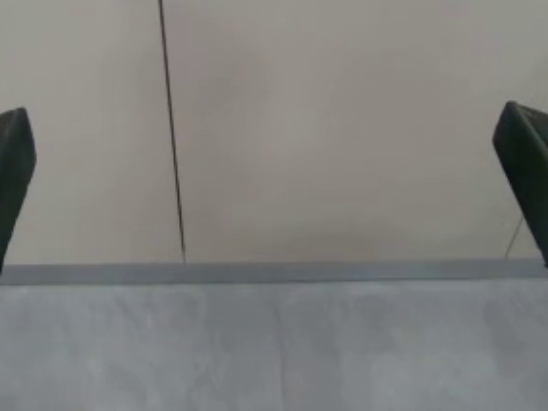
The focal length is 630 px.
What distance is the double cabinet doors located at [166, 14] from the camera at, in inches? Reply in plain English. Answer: The range from the camera to the double cabinet doors located at [166, 14] is 21.0 inches.
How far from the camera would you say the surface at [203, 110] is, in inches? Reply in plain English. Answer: From the lens, the surface at [203, 110] is about 24.2 inches away.
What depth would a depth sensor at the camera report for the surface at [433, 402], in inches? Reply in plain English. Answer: The camera is separated from the surface at [433, 402] by 31.2 inches.
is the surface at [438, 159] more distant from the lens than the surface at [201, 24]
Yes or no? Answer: yes
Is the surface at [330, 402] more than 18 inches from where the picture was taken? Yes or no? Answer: yes
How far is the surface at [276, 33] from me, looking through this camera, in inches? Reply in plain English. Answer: The camera's distance to the surface at [276, 33] comes out to 21.9 inches.
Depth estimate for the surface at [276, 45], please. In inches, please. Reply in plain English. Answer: Along the camera's viewing axis, the surface at [276, 45] is 22.2 inches out.
